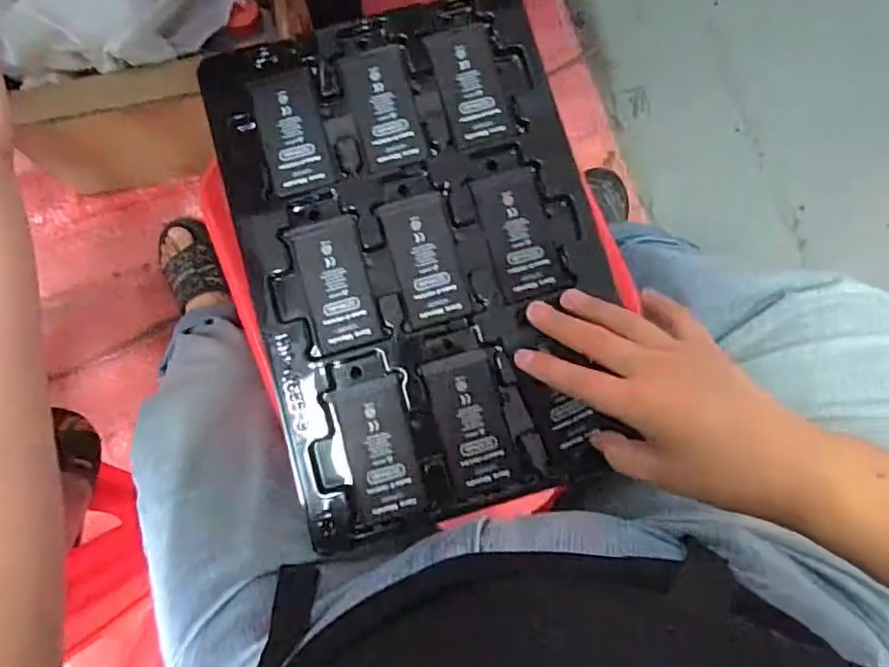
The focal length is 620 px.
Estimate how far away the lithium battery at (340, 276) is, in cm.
39.9
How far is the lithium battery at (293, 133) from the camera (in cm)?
41.2
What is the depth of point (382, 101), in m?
0.41
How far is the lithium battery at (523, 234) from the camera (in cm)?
40.5
